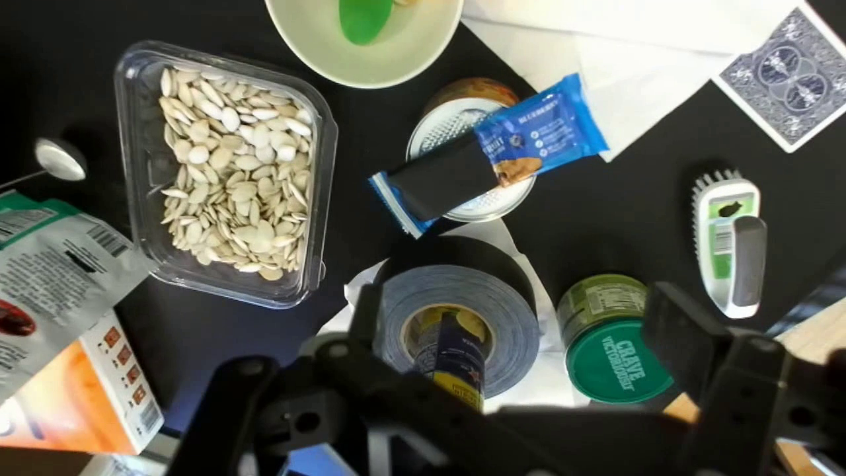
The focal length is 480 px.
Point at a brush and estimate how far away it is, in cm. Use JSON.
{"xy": [722, 248], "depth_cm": 35.4}
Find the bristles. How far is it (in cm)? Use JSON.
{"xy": [698, 211], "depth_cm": 35.1}
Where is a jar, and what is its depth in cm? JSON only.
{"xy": [600, 301], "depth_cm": 38.3}
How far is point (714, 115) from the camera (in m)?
0.34
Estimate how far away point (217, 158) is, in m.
0.35
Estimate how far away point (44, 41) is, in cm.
36.6
